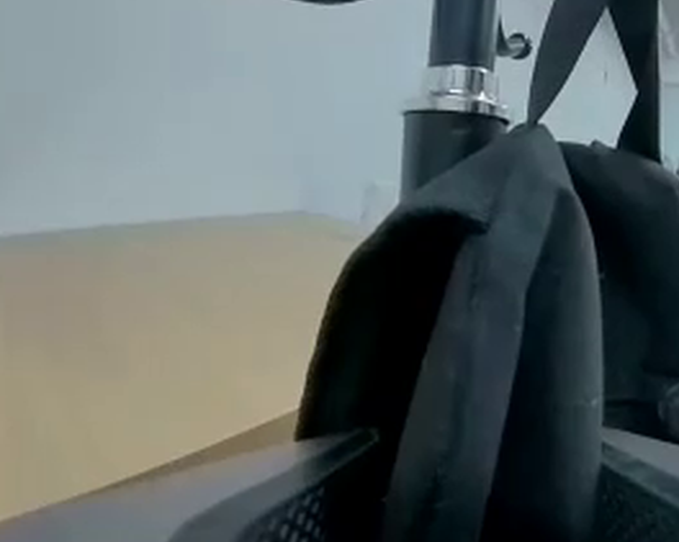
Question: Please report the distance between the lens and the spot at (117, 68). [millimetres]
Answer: approx. 968 millimetres

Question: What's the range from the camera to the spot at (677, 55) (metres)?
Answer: approx. 2.785 metres

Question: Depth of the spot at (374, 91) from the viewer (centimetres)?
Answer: approx. 146.8 centimetres

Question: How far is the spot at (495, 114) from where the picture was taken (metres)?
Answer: approx. 0.150 metres

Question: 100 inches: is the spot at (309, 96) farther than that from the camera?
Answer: no

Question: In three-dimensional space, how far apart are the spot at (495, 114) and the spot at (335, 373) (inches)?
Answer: approx. 4.9 inches

